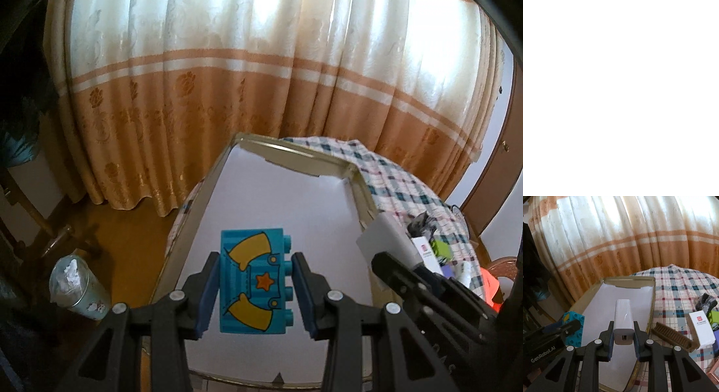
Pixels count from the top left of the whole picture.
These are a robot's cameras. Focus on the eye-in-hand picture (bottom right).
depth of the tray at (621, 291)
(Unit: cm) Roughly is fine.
31 cm
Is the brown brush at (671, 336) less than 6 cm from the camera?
no
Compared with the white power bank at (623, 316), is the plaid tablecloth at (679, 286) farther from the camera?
yes
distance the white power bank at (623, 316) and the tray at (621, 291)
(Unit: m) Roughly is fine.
0.21 m
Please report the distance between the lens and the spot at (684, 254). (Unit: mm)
407 mm
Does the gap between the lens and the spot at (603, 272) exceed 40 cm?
yes
